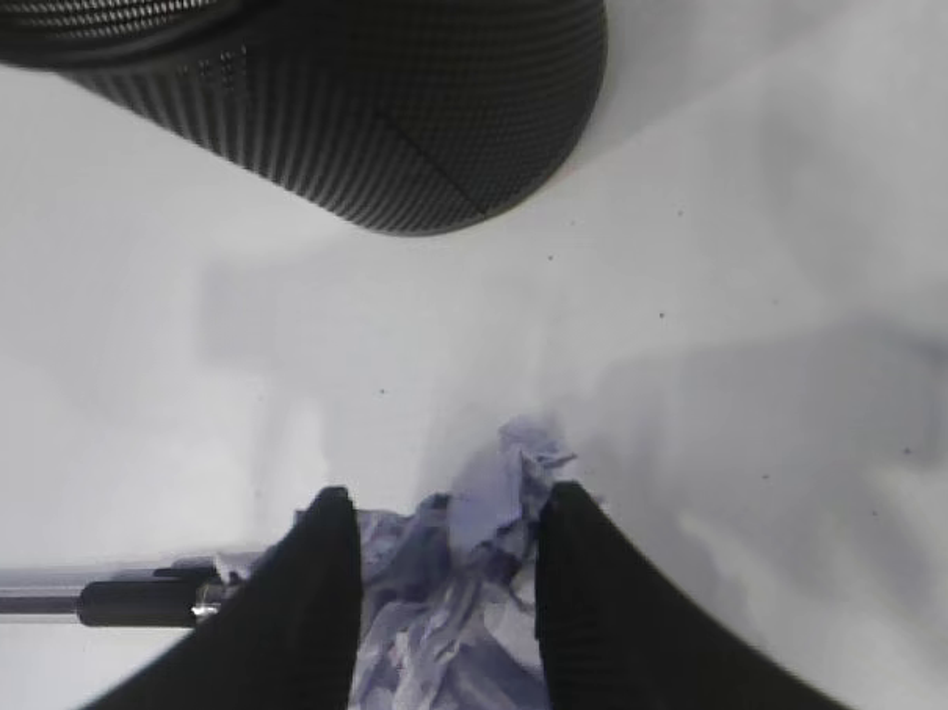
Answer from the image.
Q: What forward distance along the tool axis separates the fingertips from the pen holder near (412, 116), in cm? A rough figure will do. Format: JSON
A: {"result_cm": 1}
